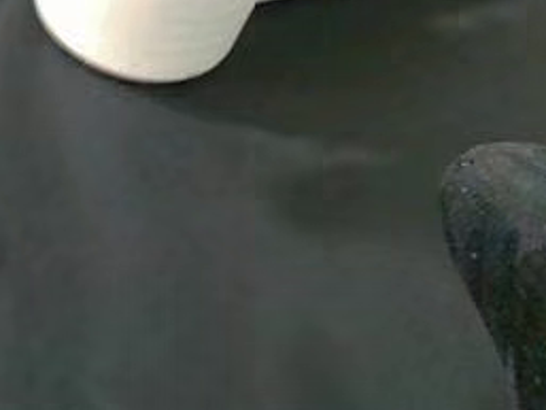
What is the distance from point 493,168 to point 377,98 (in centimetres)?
12.5

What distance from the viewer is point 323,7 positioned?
0.24 metres

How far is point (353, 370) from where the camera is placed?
0.566 ft

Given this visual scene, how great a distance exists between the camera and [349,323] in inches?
7.00

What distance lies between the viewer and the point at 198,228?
0.18 m

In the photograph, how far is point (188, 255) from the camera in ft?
0.57

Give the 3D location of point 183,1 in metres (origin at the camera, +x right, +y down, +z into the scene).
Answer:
(-0.018, -0.042, 0.175)

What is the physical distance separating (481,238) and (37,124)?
0.11m

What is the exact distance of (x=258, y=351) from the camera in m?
0.17

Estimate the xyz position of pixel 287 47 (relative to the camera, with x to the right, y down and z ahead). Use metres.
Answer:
(0.003, -0.040, 0.221)

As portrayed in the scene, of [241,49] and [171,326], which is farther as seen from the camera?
[241,49]

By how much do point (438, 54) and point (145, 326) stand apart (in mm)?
123

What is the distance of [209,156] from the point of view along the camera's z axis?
18.9 centimetres

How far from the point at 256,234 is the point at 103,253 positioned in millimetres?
33

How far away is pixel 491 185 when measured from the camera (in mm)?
96

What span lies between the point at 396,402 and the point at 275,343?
24 mm

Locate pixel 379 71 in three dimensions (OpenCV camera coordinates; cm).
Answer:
(2.7, -3.4, 22.8)

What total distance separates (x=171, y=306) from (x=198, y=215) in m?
0.02

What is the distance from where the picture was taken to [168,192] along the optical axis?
180mm
